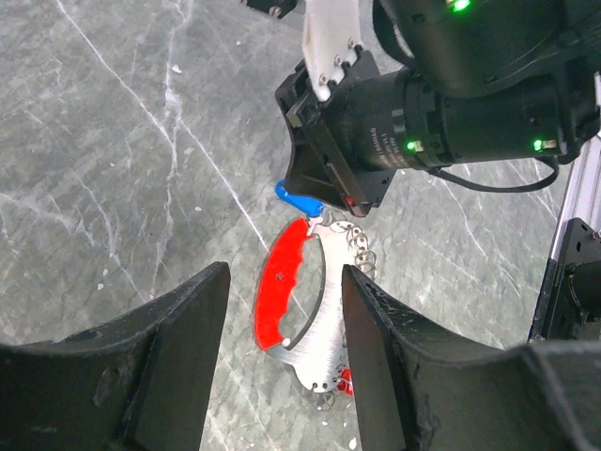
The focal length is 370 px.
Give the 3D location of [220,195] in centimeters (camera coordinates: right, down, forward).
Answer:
(-6.8, -2.7, 31.7)

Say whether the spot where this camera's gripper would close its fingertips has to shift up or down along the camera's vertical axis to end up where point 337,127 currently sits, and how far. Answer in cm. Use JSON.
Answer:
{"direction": "up", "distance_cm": 7.6}

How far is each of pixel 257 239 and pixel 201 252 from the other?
0.05 metres

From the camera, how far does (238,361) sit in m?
0.28

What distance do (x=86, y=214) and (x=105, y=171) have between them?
1.51 inches

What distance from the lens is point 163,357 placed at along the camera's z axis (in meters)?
0.07

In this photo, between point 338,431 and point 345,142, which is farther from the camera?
point 338,431

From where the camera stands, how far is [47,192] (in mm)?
268

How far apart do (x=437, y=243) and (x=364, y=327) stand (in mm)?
322

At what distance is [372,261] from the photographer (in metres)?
0.35

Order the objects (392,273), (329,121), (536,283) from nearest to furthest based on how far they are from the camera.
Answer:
(329,121) < (392,273) < (536,283)

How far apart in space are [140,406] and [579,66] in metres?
0.19

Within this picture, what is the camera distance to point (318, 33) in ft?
0.63

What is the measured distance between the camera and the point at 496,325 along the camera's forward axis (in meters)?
0.38

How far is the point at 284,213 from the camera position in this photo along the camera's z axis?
33.3 cm

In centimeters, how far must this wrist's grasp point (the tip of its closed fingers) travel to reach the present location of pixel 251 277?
16.0

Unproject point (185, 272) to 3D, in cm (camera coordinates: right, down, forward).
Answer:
(-8.9, 3.4, 28.6)

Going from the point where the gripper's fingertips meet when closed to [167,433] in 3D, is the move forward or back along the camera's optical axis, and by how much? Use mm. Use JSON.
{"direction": "back", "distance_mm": 69}

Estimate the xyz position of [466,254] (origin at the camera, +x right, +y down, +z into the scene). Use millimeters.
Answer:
(180, 28, 395)

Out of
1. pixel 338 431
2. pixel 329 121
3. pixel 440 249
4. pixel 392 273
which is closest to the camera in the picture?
pixel 329 121

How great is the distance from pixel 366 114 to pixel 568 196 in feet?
1.44

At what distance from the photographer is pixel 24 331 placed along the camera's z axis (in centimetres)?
23.7

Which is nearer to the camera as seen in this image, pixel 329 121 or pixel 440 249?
pixel 329 121

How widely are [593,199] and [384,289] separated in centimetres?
38.6

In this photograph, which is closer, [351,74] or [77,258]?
[351,74]

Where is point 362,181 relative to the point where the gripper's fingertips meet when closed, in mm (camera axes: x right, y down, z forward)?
(38, -48, 81)

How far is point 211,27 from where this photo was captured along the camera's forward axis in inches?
14.68
